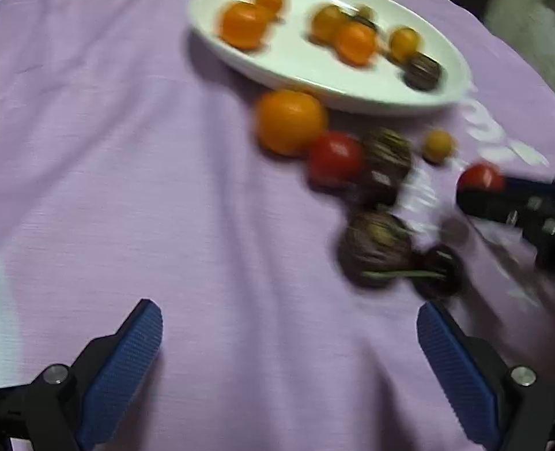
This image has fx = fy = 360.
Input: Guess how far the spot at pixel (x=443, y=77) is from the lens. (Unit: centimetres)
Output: 26.8
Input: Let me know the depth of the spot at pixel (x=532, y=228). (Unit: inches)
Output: 4.6
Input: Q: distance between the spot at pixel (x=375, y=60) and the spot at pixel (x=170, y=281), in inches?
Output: 10.4
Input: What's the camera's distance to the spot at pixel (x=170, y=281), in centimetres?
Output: 15.1
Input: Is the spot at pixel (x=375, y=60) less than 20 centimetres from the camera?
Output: no
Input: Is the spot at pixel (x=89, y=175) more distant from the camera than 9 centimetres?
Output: yes
